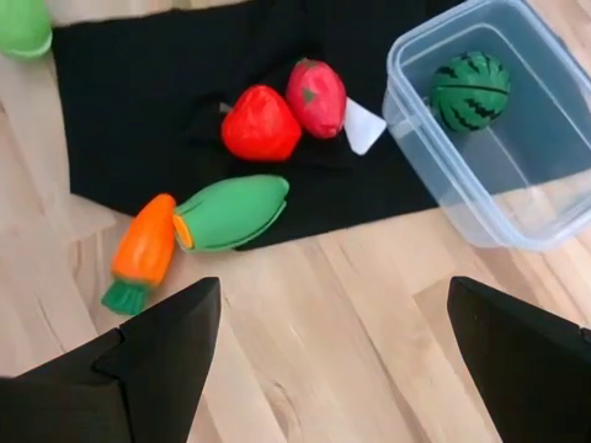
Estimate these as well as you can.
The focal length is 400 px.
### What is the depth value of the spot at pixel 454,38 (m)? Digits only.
0.300

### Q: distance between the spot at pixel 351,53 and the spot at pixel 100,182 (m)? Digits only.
0.245

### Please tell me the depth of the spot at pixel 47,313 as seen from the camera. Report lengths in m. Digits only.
0.305

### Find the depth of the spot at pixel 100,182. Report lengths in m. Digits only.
0.324

